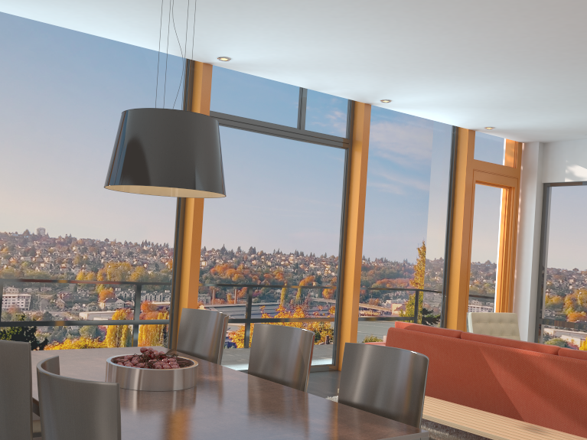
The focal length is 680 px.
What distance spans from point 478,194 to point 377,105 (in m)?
2.36

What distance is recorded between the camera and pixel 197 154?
296cm

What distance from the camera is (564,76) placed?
649cm

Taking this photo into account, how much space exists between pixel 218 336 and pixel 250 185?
3.36m

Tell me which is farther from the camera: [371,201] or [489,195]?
[489,195]

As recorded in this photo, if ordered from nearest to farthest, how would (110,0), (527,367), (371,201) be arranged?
1. (527,367)
2. (110,0)
3. (371,201)

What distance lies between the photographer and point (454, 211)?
9.32m

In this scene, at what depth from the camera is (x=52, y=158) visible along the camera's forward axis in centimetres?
587

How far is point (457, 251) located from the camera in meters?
9.23

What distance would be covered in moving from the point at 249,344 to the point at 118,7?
3.70 meters

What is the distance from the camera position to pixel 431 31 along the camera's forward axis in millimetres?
5422

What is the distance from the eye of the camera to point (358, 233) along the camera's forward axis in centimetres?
797

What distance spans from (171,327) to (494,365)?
3192 mm

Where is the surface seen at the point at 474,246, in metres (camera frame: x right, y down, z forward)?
(2.49, 0.36, 9.53)

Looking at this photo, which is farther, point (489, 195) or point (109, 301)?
point (489, 195)

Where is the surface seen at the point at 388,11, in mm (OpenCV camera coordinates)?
(686, -1512, 5034)

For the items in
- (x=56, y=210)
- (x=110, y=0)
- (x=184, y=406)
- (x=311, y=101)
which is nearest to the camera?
(x=184, y=406)

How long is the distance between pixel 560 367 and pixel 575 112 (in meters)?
4.45

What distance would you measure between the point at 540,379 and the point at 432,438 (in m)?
1.10

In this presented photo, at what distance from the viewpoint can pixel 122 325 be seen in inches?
247

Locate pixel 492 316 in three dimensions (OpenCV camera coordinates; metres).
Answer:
(2.18, 1.06, 7.56)

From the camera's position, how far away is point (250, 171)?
7229mm

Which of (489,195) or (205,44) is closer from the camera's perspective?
(205,44)
